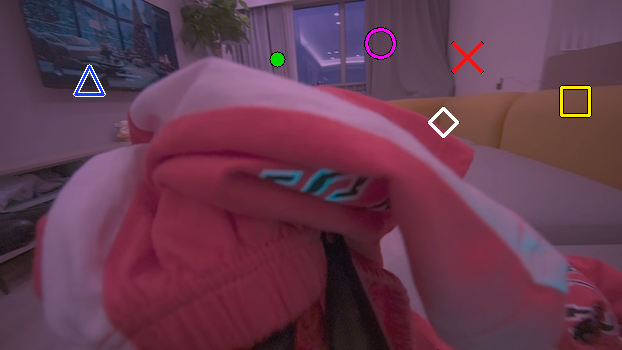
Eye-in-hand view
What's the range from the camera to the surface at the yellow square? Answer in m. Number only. 0.99
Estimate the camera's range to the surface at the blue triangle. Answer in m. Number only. 1.58
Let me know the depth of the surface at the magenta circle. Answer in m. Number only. 3.24
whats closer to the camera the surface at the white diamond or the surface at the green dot surface at the white diamond
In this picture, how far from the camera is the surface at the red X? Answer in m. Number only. 2.59
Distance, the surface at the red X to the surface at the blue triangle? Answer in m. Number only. 3.40
